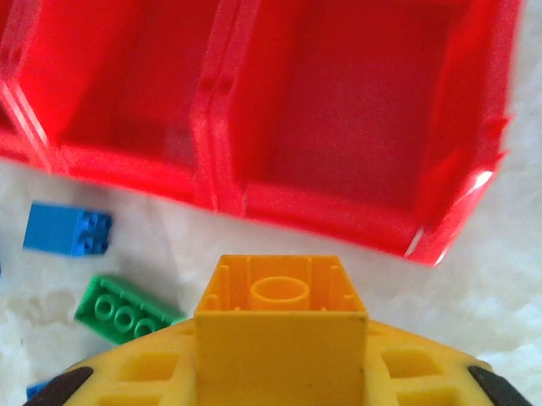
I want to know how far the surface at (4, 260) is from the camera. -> 25.6 centimeters.
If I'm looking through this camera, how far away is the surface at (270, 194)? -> 17.6 centimeters.
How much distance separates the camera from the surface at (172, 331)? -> 7.8 centimeters.
